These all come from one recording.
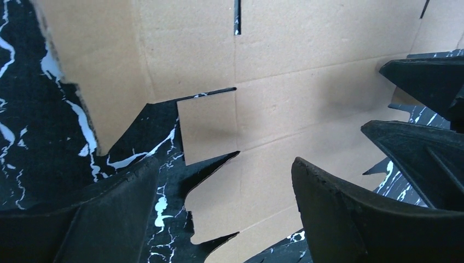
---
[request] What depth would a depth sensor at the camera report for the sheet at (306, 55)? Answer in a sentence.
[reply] The sheet at (306, 55) has a depth from the camera of 6.4 inches.
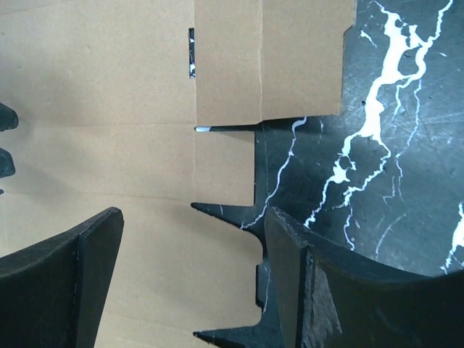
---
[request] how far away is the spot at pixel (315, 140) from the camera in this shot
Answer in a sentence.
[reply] Seen from the camera, the spot at pixel (315, 140) lies at a depth of 7.1 inches.
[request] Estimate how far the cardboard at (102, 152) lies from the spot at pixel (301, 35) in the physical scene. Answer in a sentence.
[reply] As the crow flies, the spot at pixel (301, 35) to the cardboard at (102, 152) is 5.9 inches.
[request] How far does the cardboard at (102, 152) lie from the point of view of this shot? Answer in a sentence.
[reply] The estimated depth of the cardboard at (102, 152) from the camera is 8.6 inches.
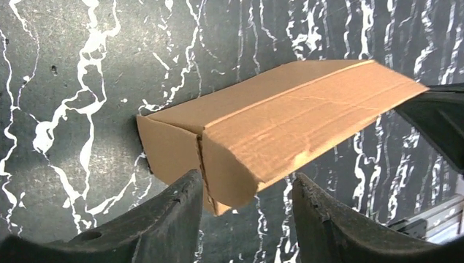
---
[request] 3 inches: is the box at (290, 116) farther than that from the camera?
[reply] yes
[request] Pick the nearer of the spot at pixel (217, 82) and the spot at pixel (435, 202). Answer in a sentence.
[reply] Of the spot at pixel (217, 82) and the spot at pixel (435, 202), the lower depth value goes to the spot at pixel (217, 82).
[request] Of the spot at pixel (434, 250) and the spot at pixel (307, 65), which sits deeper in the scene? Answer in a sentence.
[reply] Of the two, the spot at pixel (434, 250) and the spot at pixel (307, 65), the farther is the spot at pixel (307, 65).
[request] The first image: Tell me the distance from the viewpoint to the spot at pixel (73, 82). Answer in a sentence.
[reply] The spot at pixel (73, 82) lies at roughly 4.3 inches from the camera.
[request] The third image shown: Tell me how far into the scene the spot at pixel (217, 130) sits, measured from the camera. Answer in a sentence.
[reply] The distance from the camera to the spot at pixel (217, 130) is 7.1 inches.
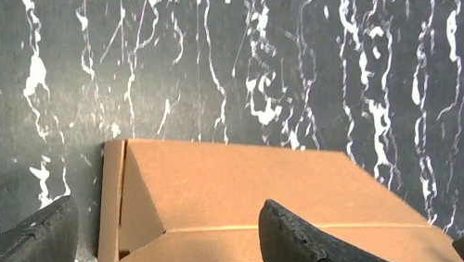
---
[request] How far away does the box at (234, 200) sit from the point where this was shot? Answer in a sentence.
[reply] The estimated depth of the box at (234, 200) from the camera is 8.5 inches.
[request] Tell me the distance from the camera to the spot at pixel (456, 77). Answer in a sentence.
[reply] The range from the camera to the spot at pixel (456, 77) is 18.7 inches.
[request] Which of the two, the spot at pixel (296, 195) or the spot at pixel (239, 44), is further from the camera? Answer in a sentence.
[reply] From the camera's viewpoint, the farther of the spot at pixel (296, 195) and the spot at pixel (239, 44) is the spot at pixel (239, 44).
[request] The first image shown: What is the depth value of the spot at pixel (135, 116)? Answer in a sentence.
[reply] The spot at pixel (135, 116) lies at roughly 5.1 inches from the camera.
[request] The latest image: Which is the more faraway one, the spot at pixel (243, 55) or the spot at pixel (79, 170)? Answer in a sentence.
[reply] Between the spot at pixel (79, 170) and the spot at pixel (243, 55), the one that lies farther from the camera is the spot at pixel (243, 55).
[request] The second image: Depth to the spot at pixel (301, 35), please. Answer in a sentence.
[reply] The range from the camera to the spot at pixel (301, 35) is 6.9 inches.
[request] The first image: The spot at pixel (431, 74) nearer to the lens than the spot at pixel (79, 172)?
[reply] no
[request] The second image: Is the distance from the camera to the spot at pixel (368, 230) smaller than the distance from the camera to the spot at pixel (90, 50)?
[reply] yes
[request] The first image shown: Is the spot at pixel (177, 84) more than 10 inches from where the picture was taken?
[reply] no
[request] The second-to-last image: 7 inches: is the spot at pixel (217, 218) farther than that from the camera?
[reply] yes
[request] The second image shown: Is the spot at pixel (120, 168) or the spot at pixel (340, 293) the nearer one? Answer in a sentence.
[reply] Of the spot at pixel (120, 168) and the spot at pixel (340, 293), the camera is closer to the spot at pixel (340, 293).
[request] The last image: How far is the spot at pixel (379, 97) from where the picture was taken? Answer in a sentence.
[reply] In camera coordinates, the spot at pixel (379, 97) has a depth of 16.6 inches.
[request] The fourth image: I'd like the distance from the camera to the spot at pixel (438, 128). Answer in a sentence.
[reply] The spot at pixel (438, 128) appears at a camera distance of 18.1 inches.
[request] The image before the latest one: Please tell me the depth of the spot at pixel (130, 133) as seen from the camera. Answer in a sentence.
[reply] The estimated depth of the spot at pixel (130, 133) from the camera is 9.7 inches.
